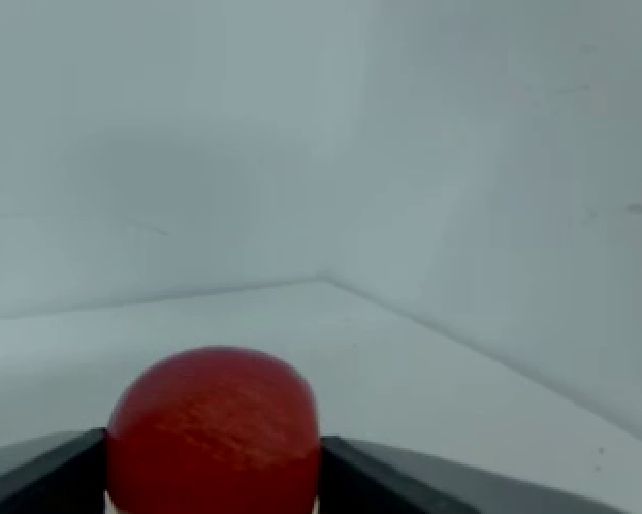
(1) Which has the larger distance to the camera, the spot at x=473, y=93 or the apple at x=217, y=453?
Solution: the spot at x=473, y=93
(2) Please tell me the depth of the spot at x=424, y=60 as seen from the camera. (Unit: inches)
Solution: approx. 15.3 in
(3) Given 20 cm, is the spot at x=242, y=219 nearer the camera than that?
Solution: no
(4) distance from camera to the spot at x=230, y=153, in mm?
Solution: approx. 474 mm
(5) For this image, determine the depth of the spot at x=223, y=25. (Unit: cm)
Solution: approx. 42.1 cm
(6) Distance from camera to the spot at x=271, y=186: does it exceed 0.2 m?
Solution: yes
